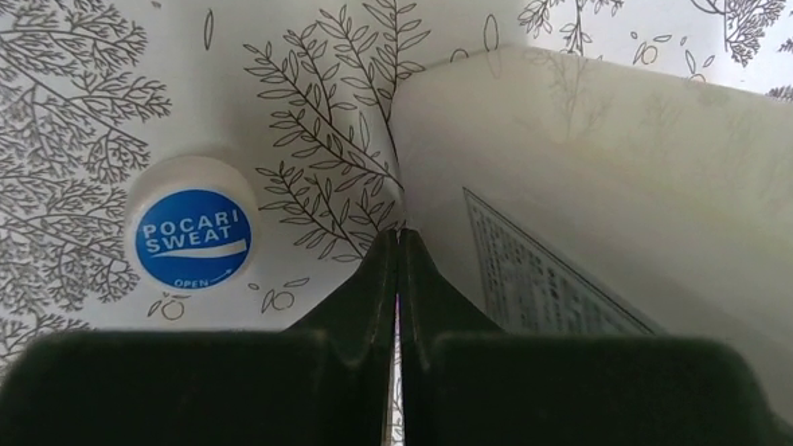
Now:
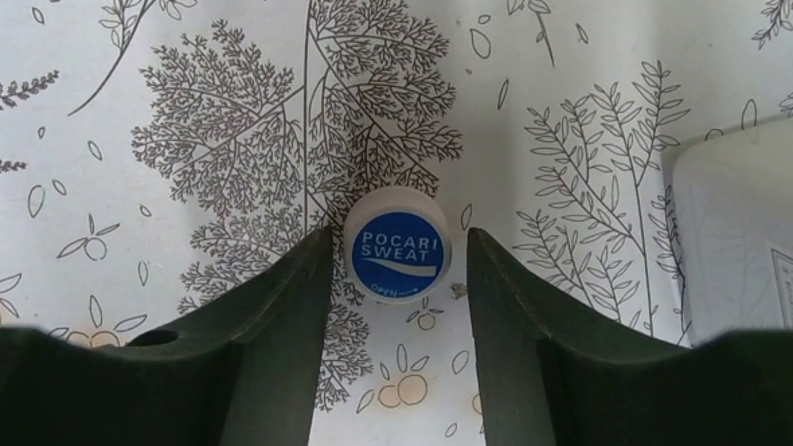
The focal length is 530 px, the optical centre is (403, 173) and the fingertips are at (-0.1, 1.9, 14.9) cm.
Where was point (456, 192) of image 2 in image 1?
[174, 156]
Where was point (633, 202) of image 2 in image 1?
[386, 138]
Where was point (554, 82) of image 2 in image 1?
[270, 10]
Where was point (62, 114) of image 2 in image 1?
out of view
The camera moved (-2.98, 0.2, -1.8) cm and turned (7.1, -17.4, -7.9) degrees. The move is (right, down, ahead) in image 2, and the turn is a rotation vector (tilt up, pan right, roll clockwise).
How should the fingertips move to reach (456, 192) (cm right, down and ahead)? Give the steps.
Same point in image 1: (174, 156)
Lens distortion: small
With the camera's turn undone = (174, 156) rotated by (-7.1, 17.4, 7.9) degrees = (347, 202)
Parallax in x = 347 - 456 = -109 px
Pixels from centre = 347 - 403 = -56 px
Depth = (focal length · move right - pixels from centre · move ahead) / parallax = (530 · (-2.98) - (-56) · (-1.8)) / (-109) = (-1579.4 - 100.8) / (-109) = -1680.2 / (-109) = 15.4 cm
Right of the camera = (x - centre x) · depth / focal length = (456 - 403) · 15.4 / 530 = 1.5 cm
Down from the camera = (y - centre y) · depth / focal length = (192 - 173) · 15.4 / 530 = 0.6 cm
From the fingertips = (right, down, depth) - fingertips = (1.5, 0.6, 15.4) - (-0.1, 1.9, 14.9) = (1.6, -1.3, 0.5) cm
Between the fingers? maybe
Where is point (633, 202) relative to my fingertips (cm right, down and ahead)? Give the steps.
Same point in image 1: (386, 138)
Lens distortion: small
With the camera's turn undone = (386, 138) rotated by (-7.1, 17.4, 7.9) degrees = (551, 213)
Parallax in x = 551 - 633 = -82 px
Pixels from centre = 551 - 403 = 148 px
Depth = (focal length · move right - pixels from centre · move ahead) / parallax = (530 · (-2.98) - 148 · (-1.8)) / (-82) = (-1579.4 - (-266.4)) / (-82) = -1313 / (-82) = 16.0 cm
Right of the camera = (x - centre x) · depth / focal length = (633 - 403) · 16.0 / 530 = 6.9 cm
Down from the camera = (y - centre y) · depth / focal length = (202 - 173) · 16.0 / 530 = 0.9 cm
From the fingertips = (right, down, depth) - fingertips = (6.9, 0.9, 16.0) - (-0.1, 1.9, 14.9) = (7.0, -1.0, 1.1) cm
Between the fingers? no
